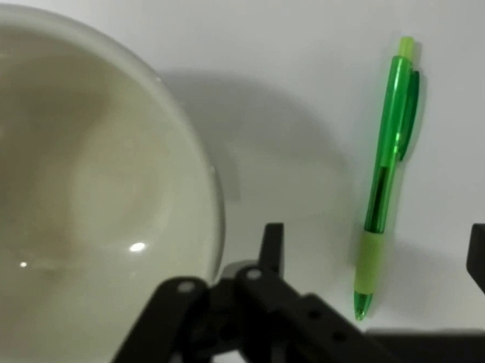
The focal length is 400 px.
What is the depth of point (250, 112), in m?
0.187
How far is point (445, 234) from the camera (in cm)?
20.7
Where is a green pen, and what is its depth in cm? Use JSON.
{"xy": [404, 78], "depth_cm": 18.0}
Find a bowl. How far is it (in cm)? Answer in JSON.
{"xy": [86, 214], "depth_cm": 19.3}
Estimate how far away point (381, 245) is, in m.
0.205
